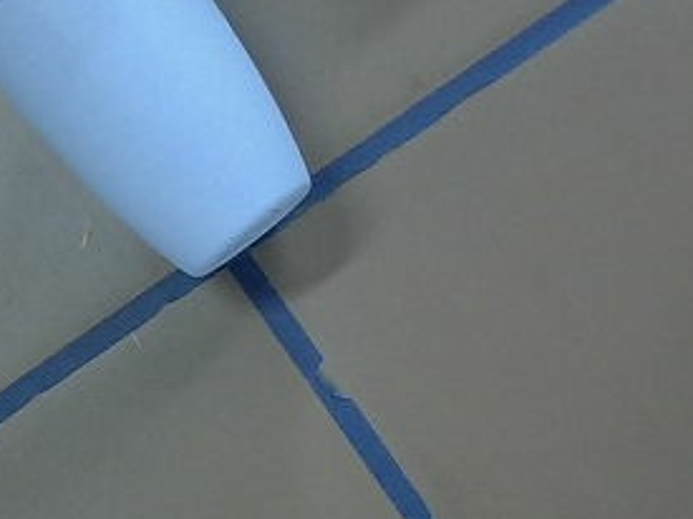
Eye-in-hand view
The estimated depth of the spot at (x=180, y=197) from the camera is 385 mm.
Of the pair the spot at (x=89, y=144) and the spot at (x=507, y=59), the one farther out is the spot at (x=507, y=59).
The spot at (x=522, y=321) has a depth from the camera of 434 mm.
